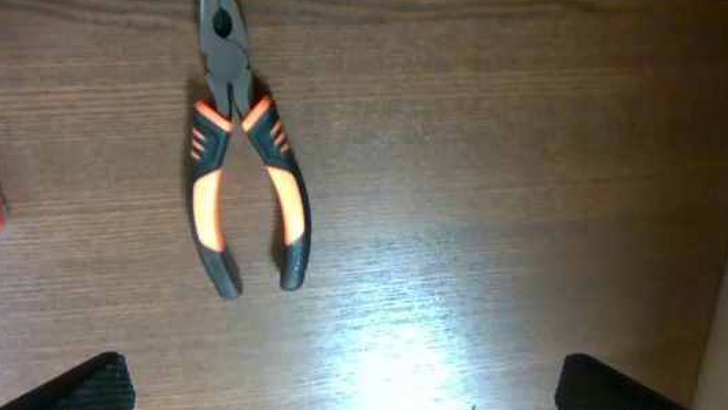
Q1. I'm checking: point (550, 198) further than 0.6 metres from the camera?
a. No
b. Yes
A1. a

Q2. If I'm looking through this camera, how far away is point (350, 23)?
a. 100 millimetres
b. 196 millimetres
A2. b

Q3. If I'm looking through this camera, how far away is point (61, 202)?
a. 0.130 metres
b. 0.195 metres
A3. b

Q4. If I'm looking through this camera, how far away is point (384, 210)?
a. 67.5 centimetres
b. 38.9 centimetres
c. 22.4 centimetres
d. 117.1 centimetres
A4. c

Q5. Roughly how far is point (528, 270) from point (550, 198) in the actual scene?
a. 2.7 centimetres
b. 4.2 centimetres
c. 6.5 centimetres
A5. b

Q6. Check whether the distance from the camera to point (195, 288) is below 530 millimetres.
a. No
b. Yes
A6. b

